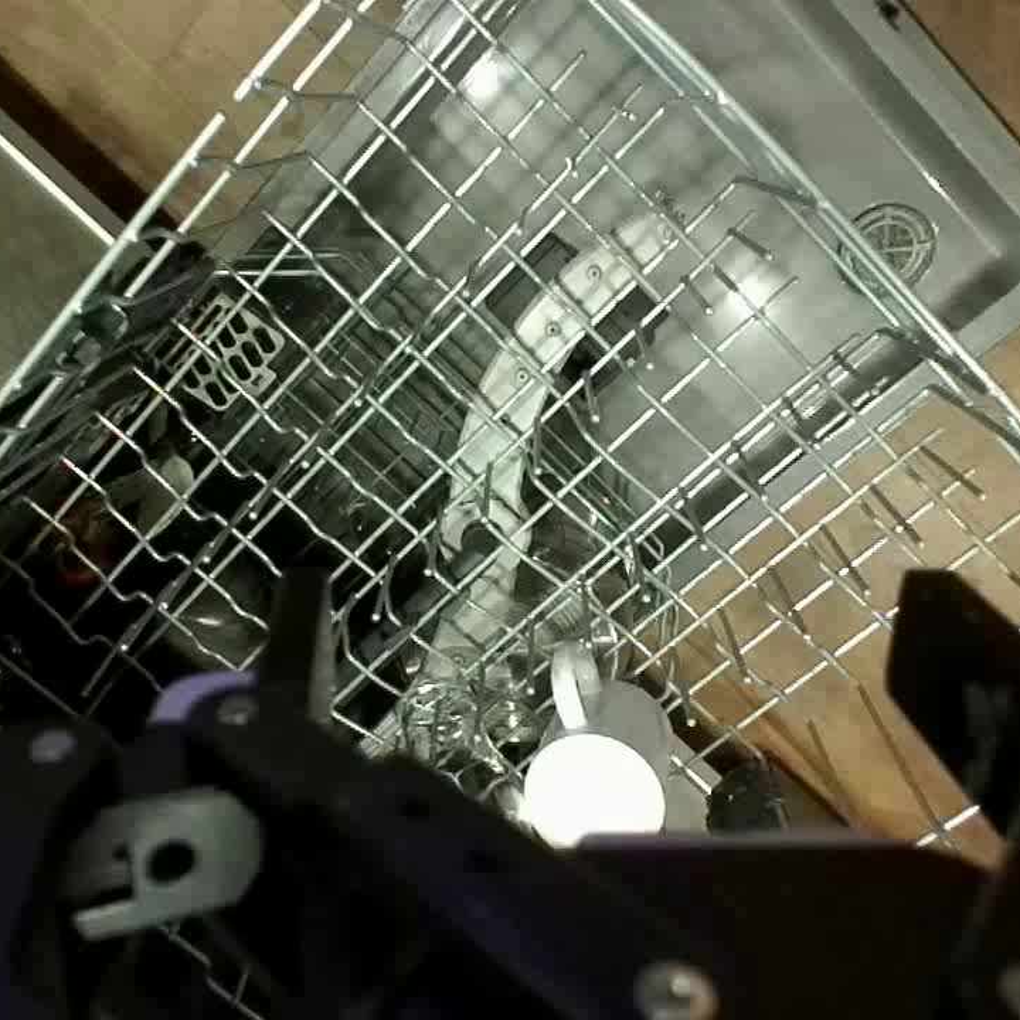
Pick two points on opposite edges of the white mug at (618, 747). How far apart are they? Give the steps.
Actual size ≈ 7.3 cm
Edge pixels: (544, 742), (669, 752)
Size in the image = sqrt((669 - 544)^2 + (752 - 742)^2) = 125 px
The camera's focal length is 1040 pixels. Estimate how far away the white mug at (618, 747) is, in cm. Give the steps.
Distance = focal length * actual size / size in the image = 1040 * 7.3 / 125 = 60.7 cm
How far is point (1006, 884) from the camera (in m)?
0.081
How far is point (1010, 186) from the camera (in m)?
0.883
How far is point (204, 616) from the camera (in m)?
0.710
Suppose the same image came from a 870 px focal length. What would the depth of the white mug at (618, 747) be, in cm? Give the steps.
Distance = focal length * actual size / size in the image = 870 * 7.3 / 125 = 50.8 cm
